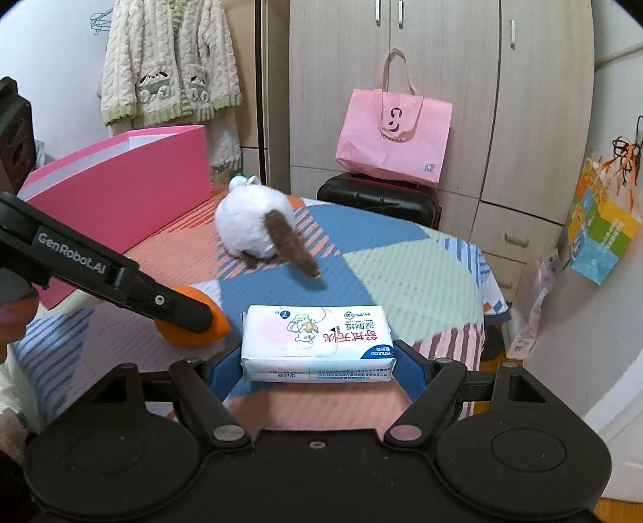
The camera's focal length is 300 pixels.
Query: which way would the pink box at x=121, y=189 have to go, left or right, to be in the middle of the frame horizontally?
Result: right
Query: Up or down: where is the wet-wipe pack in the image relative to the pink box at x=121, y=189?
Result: down
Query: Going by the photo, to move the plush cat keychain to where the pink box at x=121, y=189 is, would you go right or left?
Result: left
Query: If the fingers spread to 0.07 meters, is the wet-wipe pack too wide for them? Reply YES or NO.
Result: NO.
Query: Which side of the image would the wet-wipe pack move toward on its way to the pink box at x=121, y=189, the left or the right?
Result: left
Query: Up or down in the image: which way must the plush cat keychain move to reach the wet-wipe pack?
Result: down
